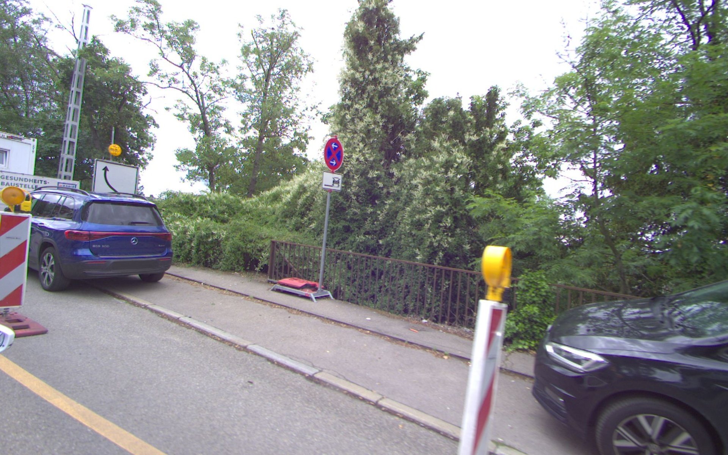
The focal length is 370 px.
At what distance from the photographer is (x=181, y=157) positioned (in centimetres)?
1545

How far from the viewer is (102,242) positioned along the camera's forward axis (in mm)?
6072

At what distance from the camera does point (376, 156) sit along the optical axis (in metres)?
9.96

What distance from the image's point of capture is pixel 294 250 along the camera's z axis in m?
9.36

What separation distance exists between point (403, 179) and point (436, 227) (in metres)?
2.22

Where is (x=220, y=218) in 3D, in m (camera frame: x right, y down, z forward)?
(-4.49, -0.58, 11.59)

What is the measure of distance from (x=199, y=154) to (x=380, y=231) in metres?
9.58

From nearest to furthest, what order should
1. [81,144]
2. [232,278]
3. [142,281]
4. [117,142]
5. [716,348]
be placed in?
[716,348], [142,281], [232,278], [81,144], [117,142]

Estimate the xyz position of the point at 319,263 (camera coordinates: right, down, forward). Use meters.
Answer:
(-0.93, 0.50, 7.61)

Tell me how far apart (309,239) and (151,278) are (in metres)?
3.54

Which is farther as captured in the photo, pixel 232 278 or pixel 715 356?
pixel 232 278

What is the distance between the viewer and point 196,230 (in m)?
9.60

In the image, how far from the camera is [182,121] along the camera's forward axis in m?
17.0

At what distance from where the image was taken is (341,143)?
23.5 feet

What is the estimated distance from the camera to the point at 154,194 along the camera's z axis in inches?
432

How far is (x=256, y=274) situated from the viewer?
978cm

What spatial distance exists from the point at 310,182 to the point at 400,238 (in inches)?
160

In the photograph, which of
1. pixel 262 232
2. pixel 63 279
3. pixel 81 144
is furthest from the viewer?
pixel 81 144

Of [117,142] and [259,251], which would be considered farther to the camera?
[117,142]

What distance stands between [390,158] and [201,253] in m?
6.03

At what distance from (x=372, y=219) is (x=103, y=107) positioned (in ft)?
52.7

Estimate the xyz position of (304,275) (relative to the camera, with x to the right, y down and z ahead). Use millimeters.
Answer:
(-1295, 774, 7925)
